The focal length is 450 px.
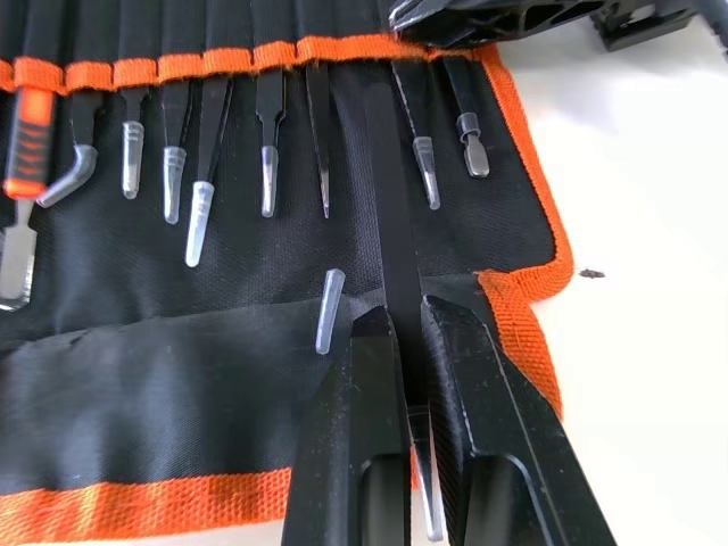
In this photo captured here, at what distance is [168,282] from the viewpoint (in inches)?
5.29

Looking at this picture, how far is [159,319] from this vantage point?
0.129 metres

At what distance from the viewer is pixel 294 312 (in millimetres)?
132

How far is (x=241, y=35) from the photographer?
15.9cm

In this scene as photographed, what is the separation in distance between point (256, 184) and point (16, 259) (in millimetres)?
73

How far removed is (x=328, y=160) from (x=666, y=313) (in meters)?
0.126

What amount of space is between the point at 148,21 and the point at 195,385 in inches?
5.10

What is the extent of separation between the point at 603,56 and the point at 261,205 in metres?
0.164

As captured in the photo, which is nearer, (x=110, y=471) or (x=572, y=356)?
(x=110, y=471)

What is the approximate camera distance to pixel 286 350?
0.420 ft

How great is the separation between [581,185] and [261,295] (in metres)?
0.126

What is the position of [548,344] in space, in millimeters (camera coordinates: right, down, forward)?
(60, 24, 146)

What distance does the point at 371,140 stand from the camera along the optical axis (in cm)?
12.7

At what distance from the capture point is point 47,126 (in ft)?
0.463

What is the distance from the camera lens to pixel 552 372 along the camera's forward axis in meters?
0.129

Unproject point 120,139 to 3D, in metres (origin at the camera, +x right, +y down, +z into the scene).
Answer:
(-0.080, -0.043, 0.146)

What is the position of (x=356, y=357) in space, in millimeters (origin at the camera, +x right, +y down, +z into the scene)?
(-1, 14, 74)

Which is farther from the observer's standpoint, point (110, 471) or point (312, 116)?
point (312, 116)

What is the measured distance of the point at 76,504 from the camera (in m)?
0.108

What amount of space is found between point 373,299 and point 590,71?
147 mm
